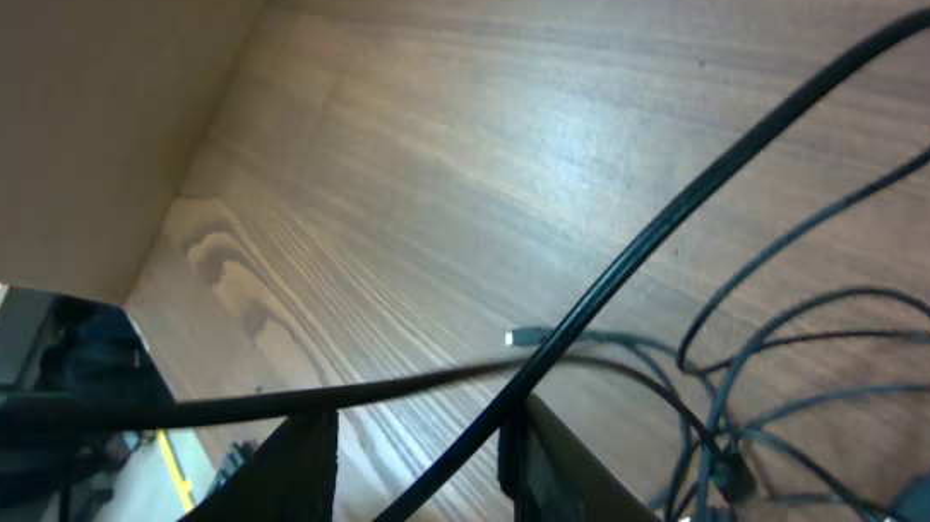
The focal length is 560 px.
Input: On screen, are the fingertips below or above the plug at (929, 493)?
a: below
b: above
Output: b: above
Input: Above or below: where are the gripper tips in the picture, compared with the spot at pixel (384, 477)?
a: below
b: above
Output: b: above
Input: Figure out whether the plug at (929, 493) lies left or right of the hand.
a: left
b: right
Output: b: right
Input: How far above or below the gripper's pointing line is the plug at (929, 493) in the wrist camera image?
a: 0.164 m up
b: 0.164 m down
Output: b: 0.164 m down
